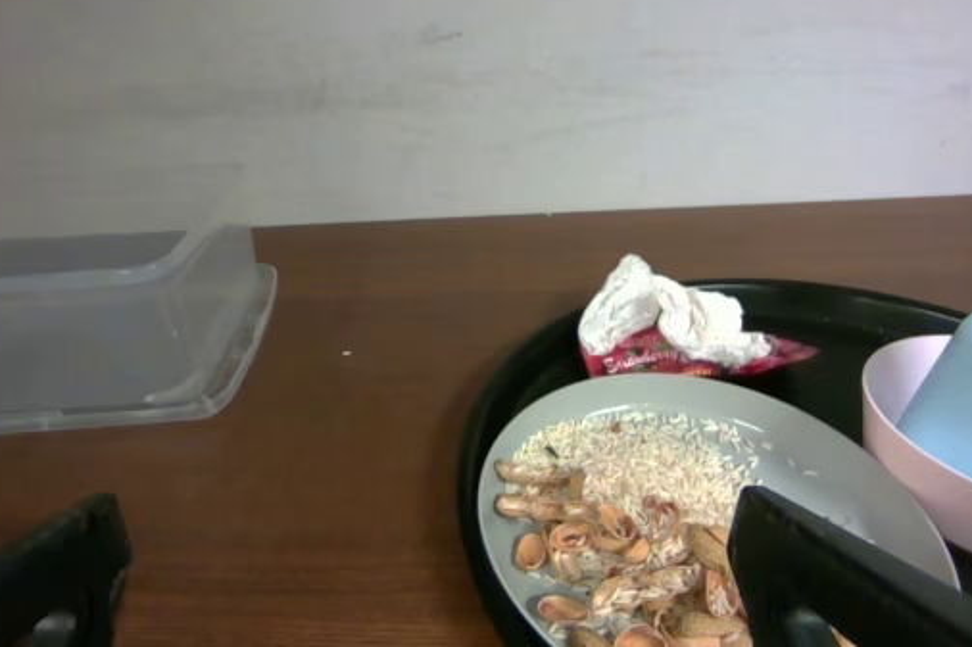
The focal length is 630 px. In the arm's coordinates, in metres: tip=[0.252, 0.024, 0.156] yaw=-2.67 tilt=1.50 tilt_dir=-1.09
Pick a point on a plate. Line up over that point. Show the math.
Plate: pixel (817, 457)
Spot straight below the gripper: below the picture
Error right in the picture ≈ 0.179 m
Error up in the picture ≈ 0.164 m
Picture right, in the arm's axes = (cos(yaw), sin(yaw)) = (cos(-2.67), sin(-2.67)) = (-0.891, -0.454)
Picture up, in the arm's axes = (-sin(yaw), cos(yaw)) = (0.454, -0.891)
Move = error right × picture right + error up × picture up = 0.179 × (-0.891, -0.454) + 0.164 × (0.454, -0.891) = (-0.085, -0.227) m
Goal = tip + move = (0.252, 0.024) + (-0.085, -0.227) = (0.167, -0.203) m
Distance to move = √((-0.085)² + (-0.227)²) = 0.242 m
Lined up already (within 0.02 m)? 0.242 ≥ 0.02, so no
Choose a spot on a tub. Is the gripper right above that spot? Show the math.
Tub: pixel (31, 321)
Spot straight below the gripper: below the picture
Error right in the picture ≈ -0.242 m
Error up in the picture ≈ 0.239 m
Picture right, in the arm's axes = (cos(yaw), sin(yaw)) = (cos(-2.67), sin(-2.67)) = (-0.891, -0.454)
Picture up, in the arm's axes = (-sin(yaw), cos(yaw)) = (0.454, -0.891)
Move = error right × picture right + error up × picture up = -0.242 × (-0.891, -0.454) + 0.239 × (0.454, -0.891) = (0.324, -0.103) m
Goal = tip + move = (0.252, 0.024) + (0.324, -0.103) = (0.576, -0.079) m
Distance to move = √(0.324² + (-0.103)²) = 0.340 m
Lined up (within 0.02 m)? 0.340 ≥ 0.02, so no
